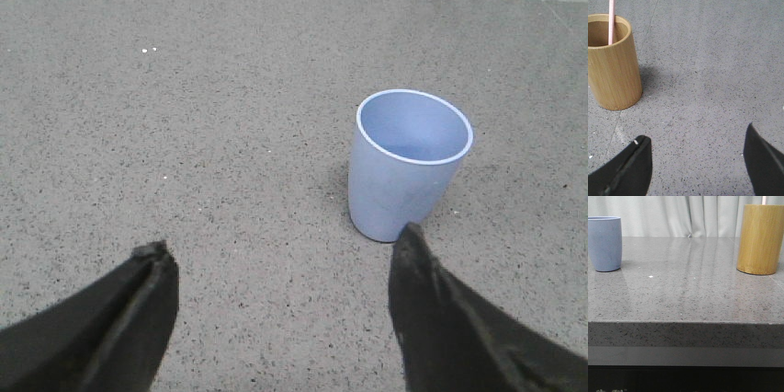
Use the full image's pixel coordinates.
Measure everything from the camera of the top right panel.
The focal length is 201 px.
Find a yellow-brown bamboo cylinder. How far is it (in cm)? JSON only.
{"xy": [605, 61], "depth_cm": 25.8}
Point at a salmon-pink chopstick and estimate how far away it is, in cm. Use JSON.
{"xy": [612, 21], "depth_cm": 28.6}
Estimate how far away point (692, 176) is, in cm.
28.1
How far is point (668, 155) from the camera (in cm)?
29.8
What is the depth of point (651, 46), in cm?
46.0
